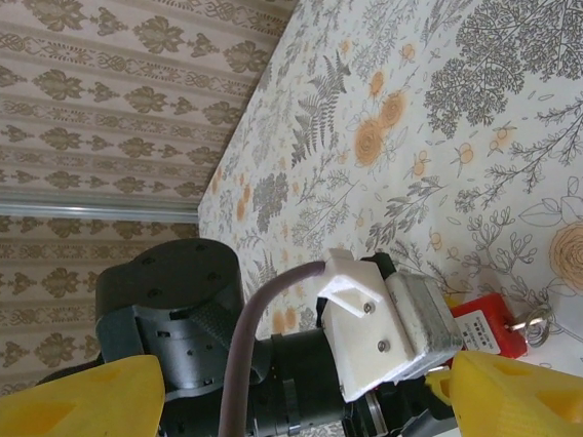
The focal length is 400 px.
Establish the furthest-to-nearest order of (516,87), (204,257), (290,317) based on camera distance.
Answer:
(290,317) → (516,87) → (204,257)

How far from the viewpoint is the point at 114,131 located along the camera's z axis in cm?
77.3

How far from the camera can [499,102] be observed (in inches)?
10.39

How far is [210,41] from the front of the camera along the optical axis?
0.63m

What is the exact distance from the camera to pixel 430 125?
1.048 ft

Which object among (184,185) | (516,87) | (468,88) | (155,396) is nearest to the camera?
(155,396)

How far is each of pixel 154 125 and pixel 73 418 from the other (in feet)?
2.54

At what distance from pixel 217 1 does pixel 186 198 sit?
55.6cm

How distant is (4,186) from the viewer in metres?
0.86

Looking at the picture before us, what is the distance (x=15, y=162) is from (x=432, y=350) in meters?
0.89

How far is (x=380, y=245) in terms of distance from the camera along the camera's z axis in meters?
0.37

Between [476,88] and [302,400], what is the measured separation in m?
0.24

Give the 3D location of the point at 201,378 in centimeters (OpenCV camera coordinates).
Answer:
(-4.4, 7.7, 19.5)

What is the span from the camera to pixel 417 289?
18.8 cm

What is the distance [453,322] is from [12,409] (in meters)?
0.17

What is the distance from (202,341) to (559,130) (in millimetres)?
228

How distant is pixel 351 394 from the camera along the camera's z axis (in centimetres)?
20.6

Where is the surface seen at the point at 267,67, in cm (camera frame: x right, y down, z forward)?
(-3.8, -23.9, 63.2)

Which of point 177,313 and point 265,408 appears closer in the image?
point 177,313

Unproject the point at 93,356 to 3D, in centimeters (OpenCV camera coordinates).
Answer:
(-40.7, 28.5, 83.0)

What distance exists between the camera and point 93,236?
94.1cm
